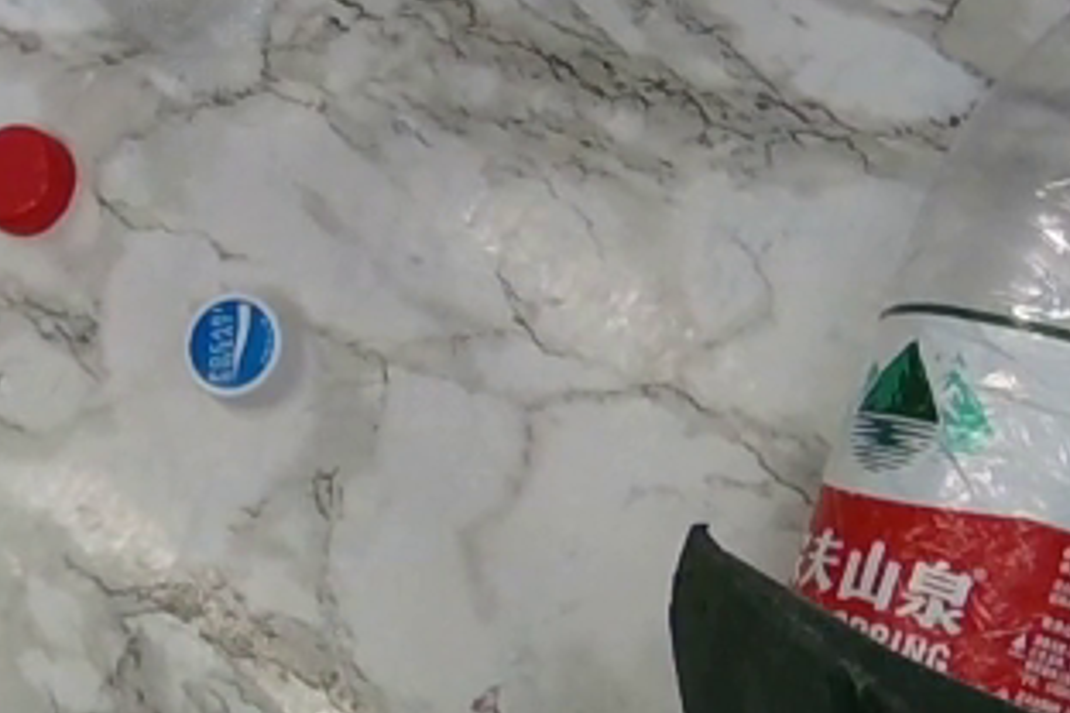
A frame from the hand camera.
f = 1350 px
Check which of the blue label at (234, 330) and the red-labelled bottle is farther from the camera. the blue label
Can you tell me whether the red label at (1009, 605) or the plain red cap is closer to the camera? the red label
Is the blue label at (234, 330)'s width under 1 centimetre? no
